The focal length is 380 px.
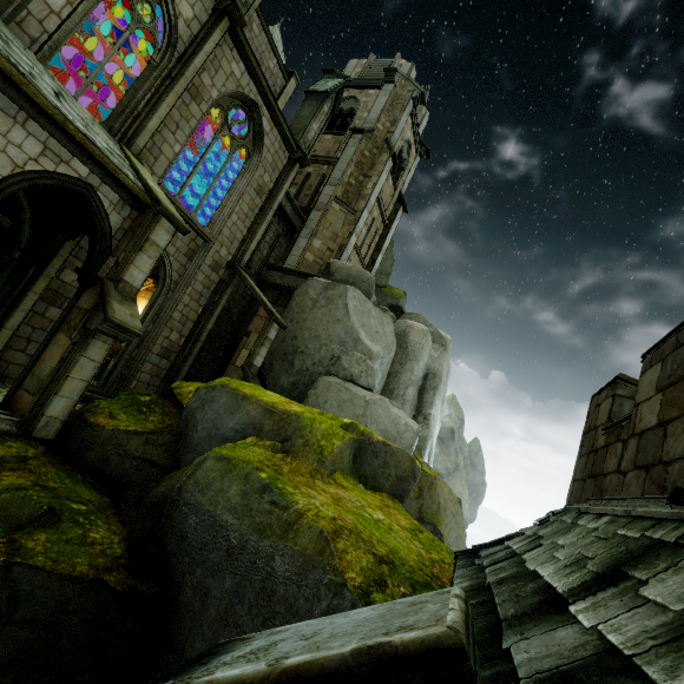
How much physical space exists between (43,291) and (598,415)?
12.6 meters

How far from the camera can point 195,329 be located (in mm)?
15012

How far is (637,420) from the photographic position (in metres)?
4.32

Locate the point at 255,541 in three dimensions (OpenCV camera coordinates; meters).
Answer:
(-1.11, 2.55, 4.88)

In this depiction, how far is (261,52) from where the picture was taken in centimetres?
1750

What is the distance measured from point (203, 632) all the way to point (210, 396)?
4.57 m

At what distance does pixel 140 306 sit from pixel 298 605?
16.3 m

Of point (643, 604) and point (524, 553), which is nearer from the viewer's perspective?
point (643, 604)

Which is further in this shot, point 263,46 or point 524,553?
point 263,46

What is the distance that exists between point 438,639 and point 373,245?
77.5 feet

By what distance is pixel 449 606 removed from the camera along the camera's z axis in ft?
5.46

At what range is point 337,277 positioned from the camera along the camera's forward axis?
17956mm

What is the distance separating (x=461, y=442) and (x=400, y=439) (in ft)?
206

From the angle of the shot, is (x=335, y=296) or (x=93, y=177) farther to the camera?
(x=335, y=296)

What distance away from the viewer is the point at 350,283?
17907 mm

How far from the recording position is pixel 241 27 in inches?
500

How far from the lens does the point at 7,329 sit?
9.15 m

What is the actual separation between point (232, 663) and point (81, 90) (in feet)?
42.3

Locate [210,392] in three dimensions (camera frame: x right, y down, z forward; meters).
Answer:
(-3.01, 1.14, 8.64)

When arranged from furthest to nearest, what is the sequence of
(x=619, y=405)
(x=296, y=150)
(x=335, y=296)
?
(x=296, y=150) > (x=335, y=296) > (x=619, y=405)

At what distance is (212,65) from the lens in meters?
12.5

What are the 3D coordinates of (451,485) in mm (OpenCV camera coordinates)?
(17773, 23323, 62434)

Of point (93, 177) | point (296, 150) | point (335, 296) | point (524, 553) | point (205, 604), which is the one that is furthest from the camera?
point (296, 150)
